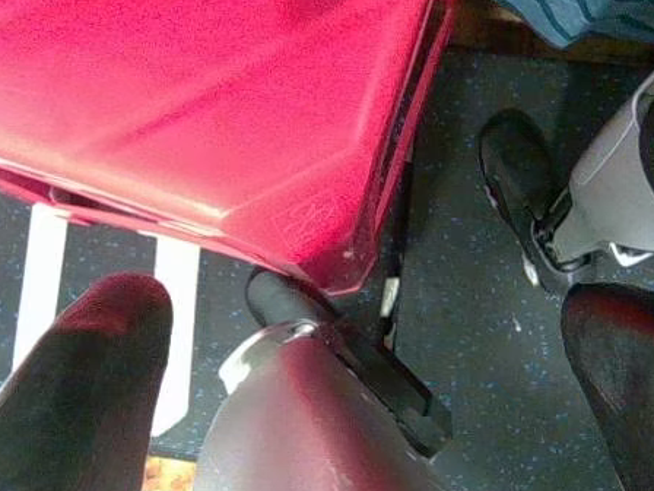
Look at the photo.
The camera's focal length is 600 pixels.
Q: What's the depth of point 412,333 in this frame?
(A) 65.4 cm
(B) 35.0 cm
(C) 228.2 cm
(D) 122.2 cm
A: A
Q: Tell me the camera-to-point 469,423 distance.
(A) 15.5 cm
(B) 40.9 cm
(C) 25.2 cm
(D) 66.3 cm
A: D
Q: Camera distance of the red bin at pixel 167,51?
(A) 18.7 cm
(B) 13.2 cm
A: A
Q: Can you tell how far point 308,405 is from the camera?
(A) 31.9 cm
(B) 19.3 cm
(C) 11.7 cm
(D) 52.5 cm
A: B
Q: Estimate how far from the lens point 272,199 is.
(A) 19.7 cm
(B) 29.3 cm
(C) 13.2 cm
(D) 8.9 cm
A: A
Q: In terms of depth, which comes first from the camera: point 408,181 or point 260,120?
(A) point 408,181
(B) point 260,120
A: B
